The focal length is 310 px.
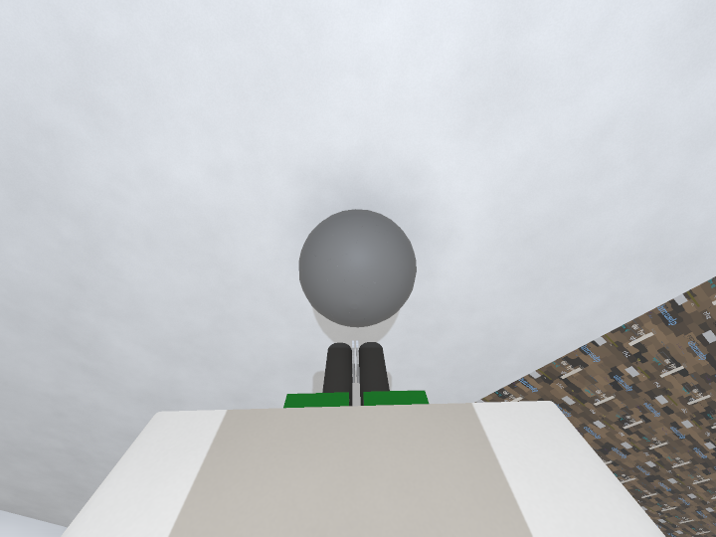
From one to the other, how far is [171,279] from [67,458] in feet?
1.258

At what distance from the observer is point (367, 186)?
0.184 meters

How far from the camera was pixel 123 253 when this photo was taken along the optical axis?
0.219m

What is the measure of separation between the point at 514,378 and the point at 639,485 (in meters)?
2.535

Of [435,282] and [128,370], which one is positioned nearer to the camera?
[435,282]

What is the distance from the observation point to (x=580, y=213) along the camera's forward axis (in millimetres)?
188

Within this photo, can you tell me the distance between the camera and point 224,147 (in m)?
0.175

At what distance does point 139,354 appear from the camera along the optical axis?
280 millimetres

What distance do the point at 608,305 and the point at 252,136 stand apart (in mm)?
268

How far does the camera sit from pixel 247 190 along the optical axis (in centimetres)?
18.9

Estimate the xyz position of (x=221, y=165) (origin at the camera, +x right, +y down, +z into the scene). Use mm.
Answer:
(-81, -61, 181)

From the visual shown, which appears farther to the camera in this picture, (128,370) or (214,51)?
(128,370)

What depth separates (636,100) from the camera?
0.154m

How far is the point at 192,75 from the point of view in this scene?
0.156m

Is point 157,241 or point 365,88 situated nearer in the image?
point 365,88

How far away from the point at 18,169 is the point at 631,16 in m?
0.337

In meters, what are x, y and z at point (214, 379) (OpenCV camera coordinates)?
(-0.138, 0.107, 0.295)
